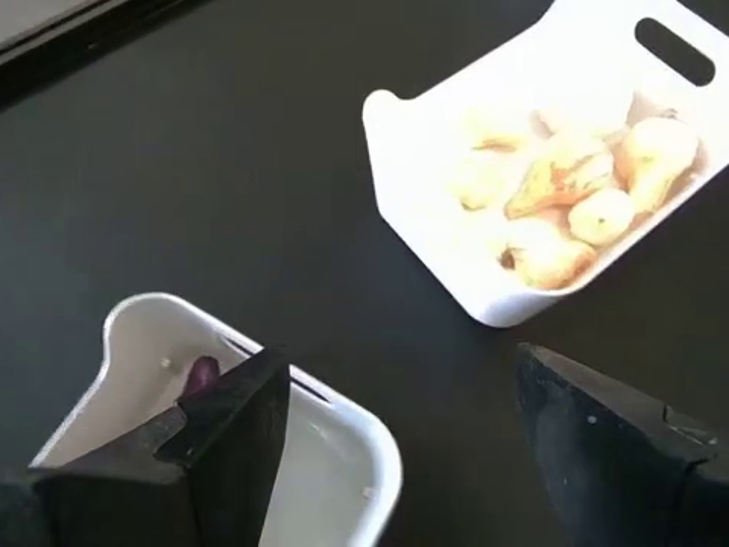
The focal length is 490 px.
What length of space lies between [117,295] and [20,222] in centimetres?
8.9

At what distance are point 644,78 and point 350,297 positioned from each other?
230 mm

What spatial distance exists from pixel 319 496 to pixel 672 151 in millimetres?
291

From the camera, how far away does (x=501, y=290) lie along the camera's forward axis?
0.765ft

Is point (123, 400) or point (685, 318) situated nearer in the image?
point (123, 400)

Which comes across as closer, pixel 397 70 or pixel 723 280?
pixel 723 280

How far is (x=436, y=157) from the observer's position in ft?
0.98

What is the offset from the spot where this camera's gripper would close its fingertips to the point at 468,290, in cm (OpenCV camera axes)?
(4.7, -1.1, 15.7)

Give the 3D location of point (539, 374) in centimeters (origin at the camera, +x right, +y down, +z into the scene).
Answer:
(3.3, 1.9, 9.2)

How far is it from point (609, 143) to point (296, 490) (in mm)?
280

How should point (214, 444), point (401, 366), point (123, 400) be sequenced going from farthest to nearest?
point (401, 366), point (123, 400), point (214, 444)

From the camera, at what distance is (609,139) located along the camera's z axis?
31.5 cm

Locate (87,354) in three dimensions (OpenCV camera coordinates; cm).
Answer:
(-16.0, 4.7, 28.0)

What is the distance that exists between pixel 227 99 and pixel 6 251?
0.575 ft

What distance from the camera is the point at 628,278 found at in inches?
11.91

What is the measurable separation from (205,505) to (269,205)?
271 mm

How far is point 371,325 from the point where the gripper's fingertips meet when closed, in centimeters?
18.0

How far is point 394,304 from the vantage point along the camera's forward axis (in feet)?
0.97

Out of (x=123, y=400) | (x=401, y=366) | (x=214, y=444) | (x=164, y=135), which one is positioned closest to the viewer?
(x=214, y=444)

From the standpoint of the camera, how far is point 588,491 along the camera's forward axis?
0.254 ft

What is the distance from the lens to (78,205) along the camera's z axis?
0.32m

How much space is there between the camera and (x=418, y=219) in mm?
260

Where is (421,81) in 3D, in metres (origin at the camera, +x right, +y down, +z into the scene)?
(0.042, -0.141, 0.362)

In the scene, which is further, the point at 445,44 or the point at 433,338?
the point at 445,44

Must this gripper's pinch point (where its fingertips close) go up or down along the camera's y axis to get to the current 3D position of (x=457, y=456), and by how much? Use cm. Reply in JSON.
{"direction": "down", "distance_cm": 7.8}

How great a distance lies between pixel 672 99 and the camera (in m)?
0.30

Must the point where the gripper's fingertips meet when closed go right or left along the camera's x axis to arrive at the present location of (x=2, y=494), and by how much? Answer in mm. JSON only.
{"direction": "left", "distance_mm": 35}
